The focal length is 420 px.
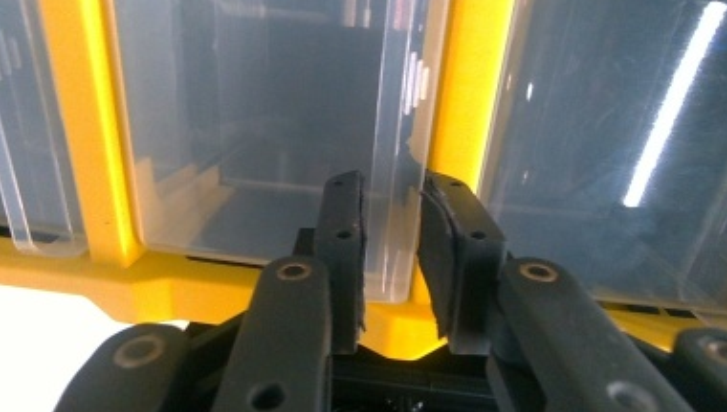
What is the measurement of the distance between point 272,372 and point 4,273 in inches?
3.66

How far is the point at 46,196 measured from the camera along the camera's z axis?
10.1 centimetres

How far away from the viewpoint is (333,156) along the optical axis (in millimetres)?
99

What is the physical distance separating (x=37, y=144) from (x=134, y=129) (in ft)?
0.071

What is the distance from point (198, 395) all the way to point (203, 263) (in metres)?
0.056

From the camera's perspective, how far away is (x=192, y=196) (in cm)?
10.3

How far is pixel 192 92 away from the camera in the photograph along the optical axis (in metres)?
0.094

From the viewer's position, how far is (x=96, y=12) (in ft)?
0.315

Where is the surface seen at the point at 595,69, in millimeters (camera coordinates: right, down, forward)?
(59, -35, 105)

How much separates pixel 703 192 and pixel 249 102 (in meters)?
0.109

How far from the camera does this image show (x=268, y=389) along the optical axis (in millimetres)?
49

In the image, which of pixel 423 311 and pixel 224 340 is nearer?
pixel 224 340

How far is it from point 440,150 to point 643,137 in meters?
0.049

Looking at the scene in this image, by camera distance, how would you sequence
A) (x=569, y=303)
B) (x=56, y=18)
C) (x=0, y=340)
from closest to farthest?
1. (x=569, y=303)
2. (x=56, y=18)
3. (x=0, y=340)

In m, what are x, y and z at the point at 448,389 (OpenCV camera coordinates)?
(0.237, 0.511, 1.169)

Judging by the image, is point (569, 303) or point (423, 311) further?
point (423, 311)

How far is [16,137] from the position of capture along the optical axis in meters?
0.094

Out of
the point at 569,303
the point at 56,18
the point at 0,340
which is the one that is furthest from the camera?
the point at 0,340

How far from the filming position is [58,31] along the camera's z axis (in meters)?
0.095

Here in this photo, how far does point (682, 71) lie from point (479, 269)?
8.2 cm

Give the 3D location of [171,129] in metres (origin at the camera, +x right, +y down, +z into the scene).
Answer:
(-0.045, -0.018, 0.097)

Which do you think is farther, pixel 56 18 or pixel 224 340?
pixel 56 18

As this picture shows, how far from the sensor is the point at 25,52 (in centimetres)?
9.7
